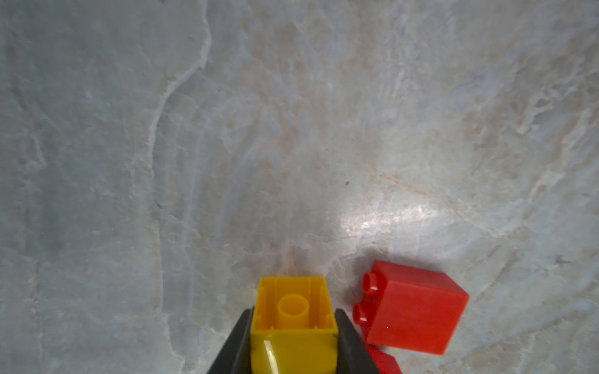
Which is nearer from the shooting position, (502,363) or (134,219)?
(134,219)

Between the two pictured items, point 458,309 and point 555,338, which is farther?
point 555,338

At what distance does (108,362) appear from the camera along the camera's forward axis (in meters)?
0.114

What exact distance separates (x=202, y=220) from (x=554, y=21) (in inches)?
6.26

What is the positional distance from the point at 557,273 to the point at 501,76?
0.321 ft

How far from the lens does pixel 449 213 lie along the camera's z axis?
105mm

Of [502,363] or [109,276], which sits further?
[502,363]

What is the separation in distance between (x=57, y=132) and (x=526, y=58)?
0.190 m

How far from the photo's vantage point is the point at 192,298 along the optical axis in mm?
108

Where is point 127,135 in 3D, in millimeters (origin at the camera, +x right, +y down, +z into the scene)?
(-71, -20, 90)

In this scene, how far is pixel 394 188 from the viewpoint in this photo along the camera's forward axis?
0.101 m

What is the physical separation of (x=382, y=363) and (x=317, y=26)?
0.143 meters

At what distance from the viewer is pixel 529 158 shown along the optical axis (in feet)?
0.331

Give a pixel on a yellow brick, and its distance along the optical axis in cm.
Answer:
(291, 359), 7.5 cm

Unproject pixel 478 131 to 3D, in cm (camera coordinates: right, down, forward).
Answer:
(7.6, -2.2, 9.7)

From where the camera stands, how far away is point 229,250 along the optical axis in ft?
0.338

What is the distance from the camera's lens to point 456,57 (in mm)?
90

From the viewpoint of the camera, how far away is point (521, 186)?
0.339 ft

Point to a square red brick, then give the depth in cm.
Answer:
(413,306), 9.8 cm
